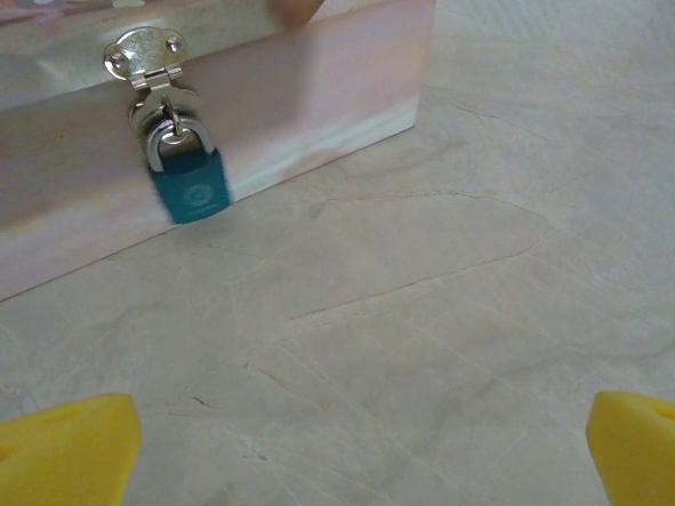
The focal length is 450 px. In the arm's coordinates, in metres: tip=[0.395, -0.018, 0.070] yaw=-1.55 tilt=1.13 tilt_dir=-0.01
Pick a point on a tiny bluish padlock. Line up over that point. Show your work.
Tiny bluish padlock: at (189, 178)
Going straight down, the gripper lands at: (351, 475)
Offset right in the picture ~ -0.057 m
Offset up in the picture ~ 0.086 m
Picture right, in the arm's axes = (cos(yaw), sin(yaw)) = (cos(-1.55), sin(-1.55)) = (0.021, -1.000)
Picture up, in the arm's axes = (-sin(yaw), cos(yaw)) = (1.000, 0.021)
Move = offset right * picture right + offset up * picture up = -0.057 * (0.021, -1.000) + 0.086 * (1.000, 0.021) = (0.085, 0.059) m
Target = tip + move = (0.395, -0.018) + (0.085, 0.059) = (0.480, 0.041) m
Distance to move = sqrt(0.085**2 + 0.059**2) = 0.103 m
Already lined up (within 0.02 m)? 0.103 >= 0.02, so no
